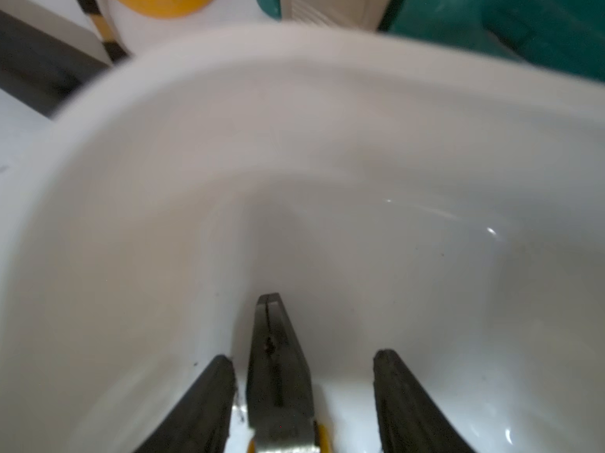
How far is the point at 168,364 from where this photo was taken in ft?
0.344

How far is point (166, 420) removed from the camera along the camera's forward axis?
0.218 ft

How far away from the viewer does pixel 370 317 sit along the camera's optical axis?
110 mm

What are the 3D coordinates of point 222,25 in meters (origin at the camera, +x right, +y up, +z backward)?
(-0.032, 0.074, -0.102)

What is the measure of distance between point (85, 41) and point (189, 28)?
0.128 ft

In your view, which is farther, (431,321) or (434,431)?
(431,321)

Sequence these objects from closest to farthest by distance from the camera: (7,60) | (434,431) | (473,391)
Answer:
(434,431) < (7,60) < (473,391)

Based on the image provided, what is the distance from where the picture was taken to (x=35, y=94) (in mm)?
87

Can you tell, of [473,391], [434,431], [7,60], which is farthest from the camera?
[473,391]

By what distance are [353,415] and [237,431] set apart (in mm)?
47

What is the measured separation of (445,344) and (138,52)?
166 millimetres

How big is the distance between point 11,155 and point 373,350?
0.160 m

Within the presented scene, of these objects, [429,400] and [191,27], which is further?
[191,27]

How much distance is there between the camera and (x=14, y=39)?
8.3 cm

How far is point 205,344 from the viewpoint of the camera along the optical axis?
106 mm

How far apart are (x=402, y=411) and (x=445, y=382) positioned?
2.56 inches

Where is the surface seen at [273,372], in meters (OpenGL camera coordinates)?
(-0.009, -0.045, -0.086)

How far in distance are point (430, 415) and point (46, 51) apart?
0.493 feet

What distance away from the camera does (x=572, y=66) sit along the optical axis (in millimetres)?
95

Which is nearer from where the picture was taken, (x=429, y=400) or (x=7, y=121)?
(x=429, y=400)

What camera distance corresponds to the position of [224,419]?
0.291ft

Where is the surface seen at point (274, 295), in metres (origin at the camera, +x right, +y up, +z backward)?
(-0.011, -0.025, -0.104)

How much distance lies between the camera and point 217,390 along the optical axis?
8.5 centimetres
